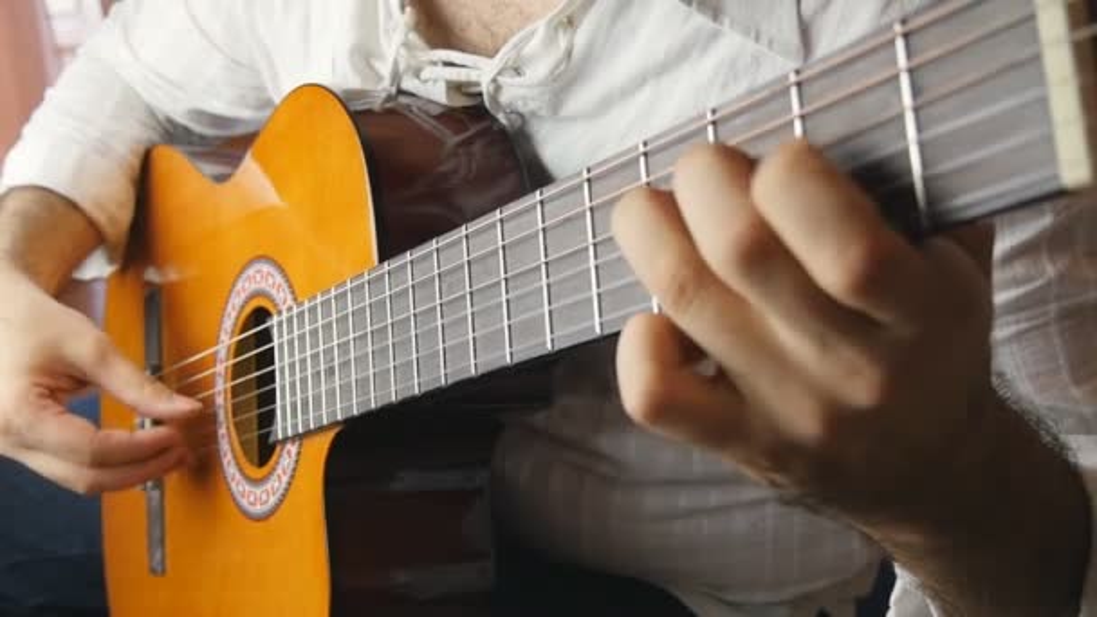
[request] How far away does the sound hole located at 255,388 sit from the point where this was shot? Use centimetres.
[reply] 89.3 cm
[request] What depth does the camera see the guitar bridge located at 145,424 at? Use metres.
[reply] 1.005 m
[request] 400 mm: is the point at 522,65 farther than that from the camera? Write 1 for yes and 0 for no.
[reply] 1
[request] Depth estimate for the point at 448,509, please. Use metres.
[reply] 0.821 m
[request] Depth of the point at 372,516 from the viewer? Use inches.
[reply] 31.7 in
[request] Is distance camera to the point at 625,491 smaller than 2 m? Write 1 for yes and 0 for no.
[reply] 1
